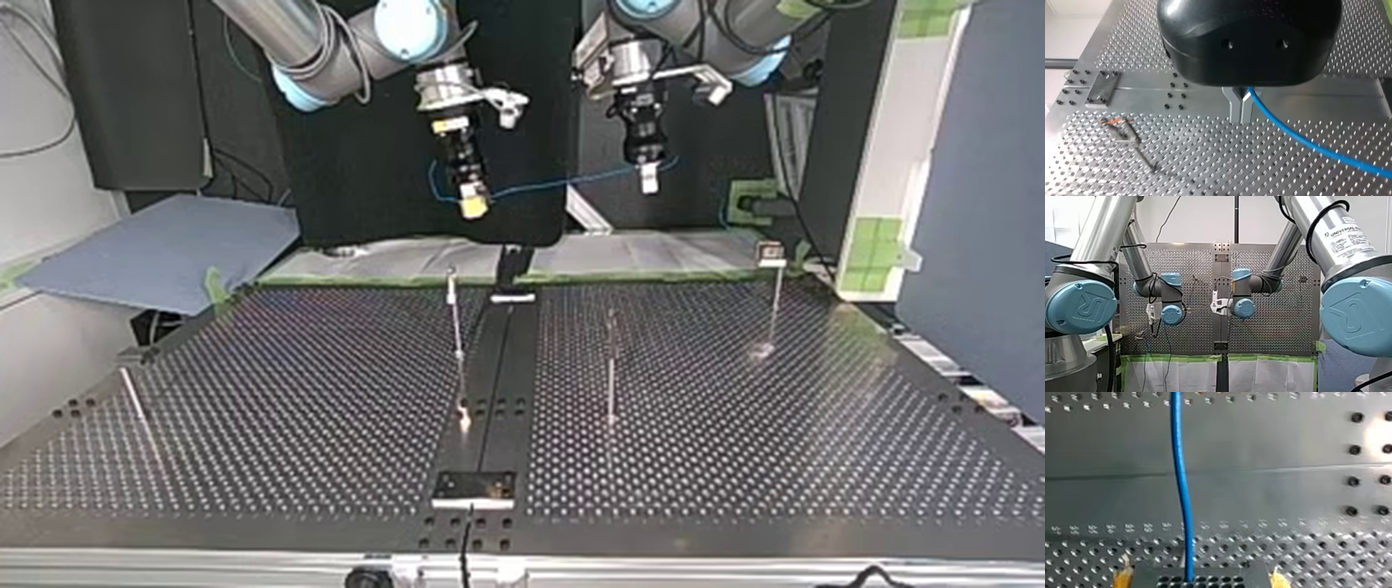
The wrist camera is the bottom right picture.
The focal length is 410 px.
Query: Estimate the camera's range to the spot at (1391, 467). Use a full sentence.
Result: The depth of the spot at (1391, 467) is 0.411 m.
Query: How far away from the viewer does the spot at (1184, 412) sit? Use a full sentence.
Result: The distance between the lens and the spot at (1184, 412) is 0.406 m.
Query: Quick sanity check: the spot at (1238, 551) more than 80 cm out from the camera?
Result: no
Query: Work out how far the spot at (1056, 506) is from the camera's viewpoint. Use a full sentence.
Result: The spot at (1056, 506) is at a depth of 0.423 m.
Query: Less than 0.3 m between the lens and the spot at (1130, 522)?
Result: no
